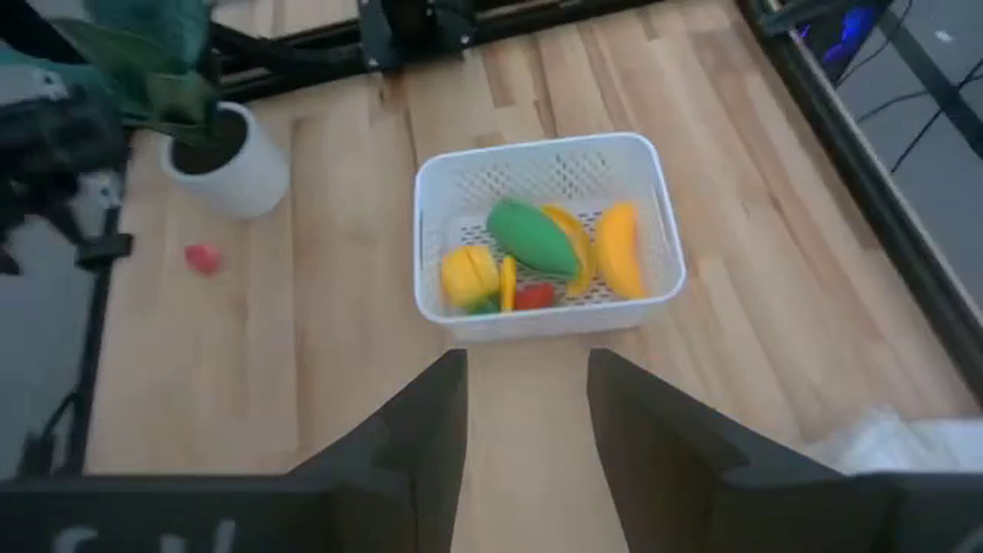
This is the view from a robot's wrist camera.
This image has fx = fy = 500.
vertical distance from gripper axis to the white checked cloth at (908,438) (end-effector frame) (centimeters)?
In the wrist view, the vertical jog that puts the tool tip in line with the white checked cloth at (908,438) is 16.1 cm down.
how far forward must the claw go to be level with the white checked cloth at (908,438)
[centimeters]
The remaining forward travel before the fingers are even with the white checked cloth at (908,438) is 17.8 cm.
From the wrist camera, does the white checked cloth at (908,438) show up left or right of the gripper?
To line up with the white checked cloth at (908,438), the gripper must shift right.
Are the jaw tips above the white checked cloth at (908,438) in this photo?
Yes.
